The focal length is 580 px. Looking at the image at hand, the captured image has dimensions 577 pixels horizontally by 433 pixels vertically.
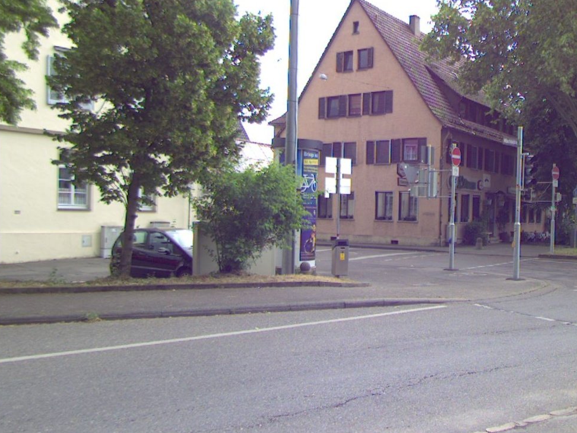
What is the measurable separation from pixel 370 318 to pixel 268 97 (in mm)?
5189

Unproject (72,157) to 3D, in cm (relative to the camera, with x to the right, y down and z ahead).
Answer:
(-388, -103, 1144)

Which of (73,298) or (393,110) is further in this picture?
(393,110)

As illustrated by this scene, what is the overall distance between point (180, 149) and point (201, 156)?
5.33 feet

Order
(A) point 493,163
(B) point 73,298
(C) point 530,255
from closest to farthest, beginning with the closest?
(B) point 73,298
(C) point 530,255
(A) point 493,163

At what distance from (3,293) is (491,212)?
32901 mm

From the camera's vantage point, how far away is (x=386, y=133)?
33717mm

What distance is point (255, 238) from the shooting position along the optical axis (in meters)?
12.5

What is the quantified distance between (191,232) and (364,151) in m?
22.1

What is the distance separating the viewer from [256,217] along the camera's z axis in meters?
12.2

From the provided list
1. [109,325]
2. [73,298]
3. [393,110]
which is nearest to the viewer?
[109,325]

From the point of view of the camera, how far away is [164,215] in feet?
86.1

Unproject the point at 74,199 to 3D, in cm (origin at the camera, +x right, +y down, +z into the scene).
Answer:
(-812, -62, 2408)

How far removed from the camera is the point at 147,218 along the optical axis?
25688mm

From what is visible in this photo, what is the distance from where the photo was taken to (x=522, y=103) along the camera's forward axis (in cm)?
2897

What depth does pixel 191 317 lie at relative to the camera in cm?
864

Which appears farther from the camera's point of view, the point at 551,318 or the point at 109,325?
the point at 551,318

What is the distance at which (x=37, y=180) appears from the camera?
75.3 ft

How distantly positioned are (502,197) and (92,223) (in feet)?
90.0

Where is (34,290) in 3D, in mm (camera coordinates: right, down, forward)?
(-4018, 1147, 10100)

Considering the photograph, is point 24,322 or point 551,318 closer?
point 24,322

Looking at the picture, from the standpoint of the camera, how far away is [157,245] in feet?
53.3

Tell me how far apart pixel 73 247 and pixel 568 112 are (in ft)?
81.1
